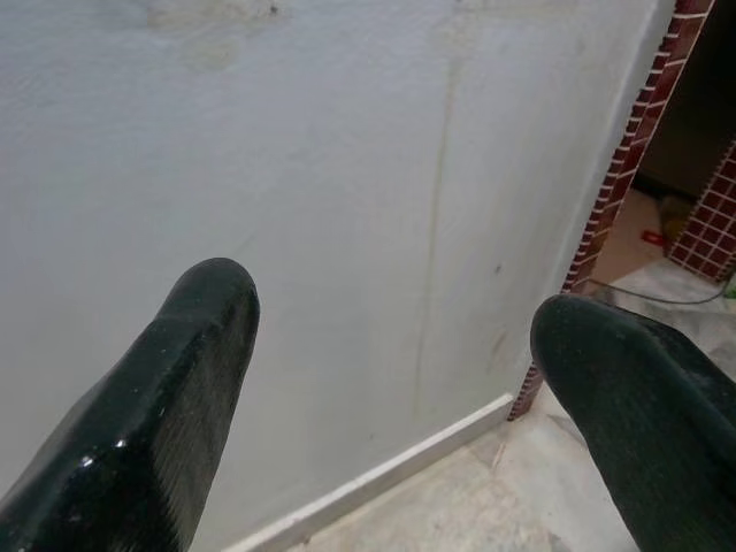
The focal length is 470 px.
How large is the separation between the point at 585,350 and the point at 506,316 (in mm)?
721

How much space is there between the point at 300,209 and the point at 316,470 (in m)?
0.493

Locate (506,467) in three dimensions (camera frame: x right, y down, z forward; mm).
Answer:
(279, 385, 954)

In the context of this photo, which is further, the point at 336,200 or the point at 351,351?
the point at 351,351

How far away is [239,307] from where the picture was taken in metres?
0.089

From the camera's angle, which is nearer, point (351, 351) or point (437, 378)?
point (351, 351)

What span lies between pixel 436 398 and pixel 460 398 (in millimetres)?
75

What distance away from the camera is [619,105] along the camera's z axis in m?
0.600

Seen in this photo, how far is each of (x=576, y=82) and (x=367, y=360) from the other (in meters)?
0.430

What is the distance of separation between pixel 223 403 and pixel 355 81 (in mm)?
359

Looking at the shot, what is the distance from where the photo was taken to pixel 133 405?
0.057m

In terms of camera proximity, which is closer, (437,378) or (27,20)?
(27,20)

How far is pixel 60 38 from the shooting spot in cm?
27.1

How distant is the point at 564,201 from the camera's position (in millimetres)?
668

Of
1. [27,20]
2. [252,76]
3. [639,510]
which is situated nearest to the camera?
[639,510]

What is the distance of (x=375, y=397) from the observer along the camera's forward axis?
2.328 ft

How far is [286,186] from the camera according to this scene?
411 millimetres

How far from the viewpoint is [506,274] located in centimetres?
70.0

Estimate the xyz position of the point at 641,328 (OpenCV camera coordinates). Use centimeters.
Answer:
(4.6, 0.8, 7.9)

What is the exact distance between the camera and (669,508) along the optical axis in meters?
0.066

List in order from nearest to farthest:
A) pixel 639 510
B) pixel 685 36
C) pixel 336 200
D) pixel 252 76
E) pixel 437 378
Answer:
pixel 639 510 → pixel 252 76 → pixel 336 200 → pixel 685 36 → pixel 437 378

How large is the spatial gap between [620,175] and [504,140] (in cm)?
24.5

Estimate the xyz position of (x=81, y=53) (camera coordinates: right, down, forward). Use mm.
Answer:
(-176, -138, 280)
